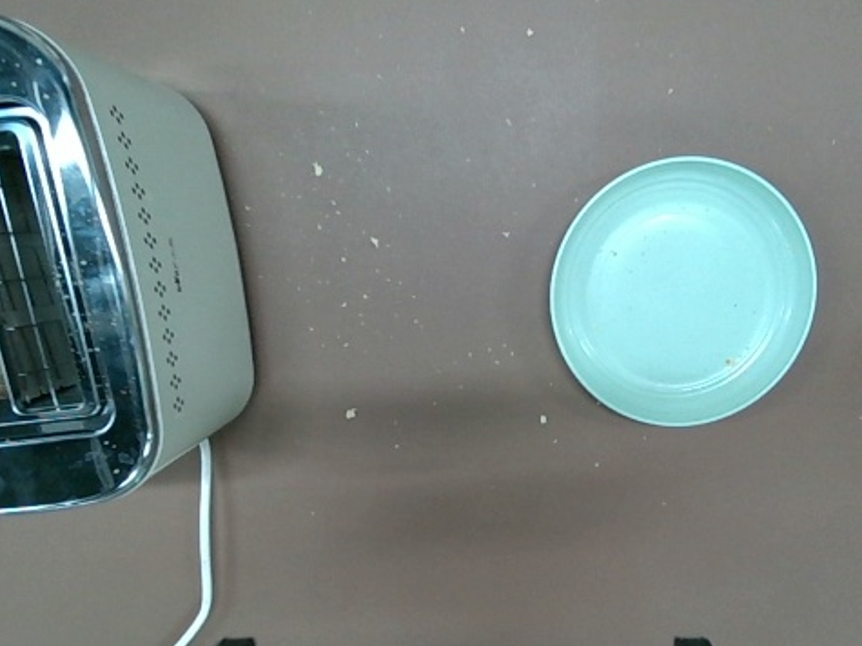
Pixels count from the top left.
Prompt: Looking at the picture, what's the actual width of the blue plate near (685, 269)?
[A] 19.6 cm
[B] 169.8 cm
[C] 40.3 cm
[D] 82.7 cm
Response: [A]

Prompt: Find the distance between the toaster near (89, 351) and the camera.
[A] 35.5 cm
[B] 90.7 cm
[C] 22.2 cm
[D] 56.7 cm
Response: [A]

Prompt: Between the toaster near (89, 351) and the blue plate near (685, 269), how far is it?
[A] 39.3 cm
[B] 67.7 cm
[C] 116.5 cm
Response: [A]

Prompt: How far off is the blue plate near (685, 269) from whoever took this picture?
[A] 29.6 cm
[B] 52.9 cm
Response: [B]

